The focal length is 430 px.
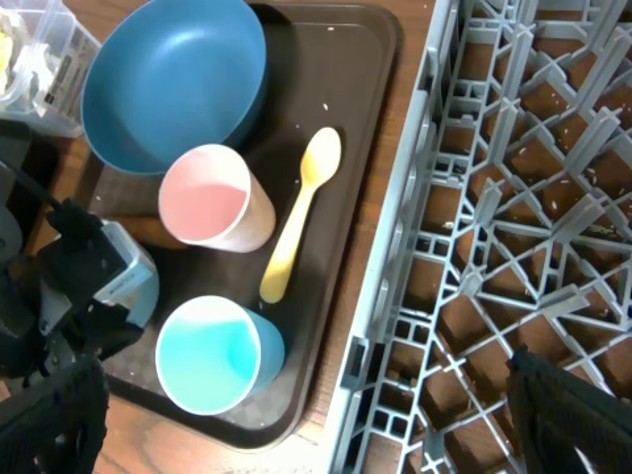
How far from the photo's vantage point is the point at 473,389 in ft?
0.978

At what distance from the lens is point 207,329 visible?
32.1cm

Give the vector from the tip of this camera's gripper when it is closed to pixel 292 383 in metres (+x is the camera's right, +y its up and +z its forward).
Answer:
(-0.015, -0.084, 0.249)

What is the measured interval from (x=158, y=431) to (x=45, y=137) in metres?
0.359

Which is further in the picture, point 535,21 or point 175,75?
point 175,75

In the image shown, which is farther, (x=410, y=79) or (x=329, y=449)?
(x=410, y=79)

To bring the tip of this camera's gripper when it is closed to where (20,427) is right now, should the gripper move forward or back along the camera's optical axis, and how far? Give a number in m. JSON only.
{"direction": "back", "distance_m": 0.030}

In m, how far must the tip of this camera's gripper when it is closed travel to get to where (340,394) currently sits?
0.156

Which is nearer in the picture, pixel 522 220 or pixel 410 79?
pixel 522 220

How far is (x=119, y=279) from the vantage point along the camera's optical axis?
27.3 centimetres

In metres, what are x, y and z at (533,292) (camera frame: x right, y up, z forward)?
(0.152, -0.039, 0.303)

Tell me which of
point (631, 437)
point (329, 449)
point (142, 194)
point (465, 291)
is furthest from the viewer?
point (142, 194)

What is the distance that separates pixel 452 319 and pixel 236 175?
0.651 ft

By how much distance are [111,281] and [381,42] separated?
313mm

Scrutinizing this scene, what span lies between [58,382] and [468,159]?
32.1 centimetres

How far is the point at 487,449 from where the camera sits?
0.295 metres

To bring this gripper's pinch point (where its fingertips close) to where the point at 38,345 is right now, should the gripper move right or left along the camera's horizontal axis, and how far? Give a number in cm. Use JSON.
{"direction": "left", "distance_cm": 17.1}

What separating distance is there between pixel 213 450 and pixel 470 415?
0.675ft

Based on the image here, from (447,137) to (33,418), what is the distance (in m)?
0.344

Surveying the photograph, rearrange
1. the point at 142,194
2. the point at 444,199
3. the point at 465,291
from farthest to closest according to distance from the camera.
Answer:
the point at 142,194
the point at 444,199
the point at 465,291

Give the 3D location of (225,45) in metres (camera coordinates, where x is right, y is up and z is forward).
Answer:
(-0.094, 0.200, 0.439)

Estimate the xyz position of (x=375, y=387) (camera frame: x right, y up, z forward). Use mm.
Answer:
(43, -110, 313)

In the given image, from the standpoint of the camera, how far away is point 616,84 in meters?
0.328

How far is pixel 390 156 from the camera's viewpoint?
37.1 cm

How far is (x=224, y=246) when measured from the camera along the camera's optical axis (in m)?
0.331

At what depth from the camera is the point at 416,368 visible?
32.0 centimetres

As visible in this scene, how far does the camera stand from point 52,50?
1.357 feet
